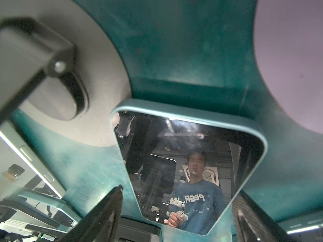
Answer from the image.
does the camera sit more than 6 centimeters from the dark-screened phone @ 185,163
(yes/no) Yes.
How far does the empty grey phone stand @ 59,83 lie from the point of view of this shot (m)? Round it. 0.07 meters.
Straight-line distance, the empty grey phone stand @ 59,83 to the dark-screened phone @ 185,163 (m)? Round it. 0.07 meters.
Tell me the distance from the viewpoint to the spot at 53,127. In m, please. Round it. 0.11 meters.
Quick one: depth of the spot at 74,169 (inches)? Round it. 6 inches.
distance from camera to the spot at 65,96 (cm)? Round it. 7 centimeters.
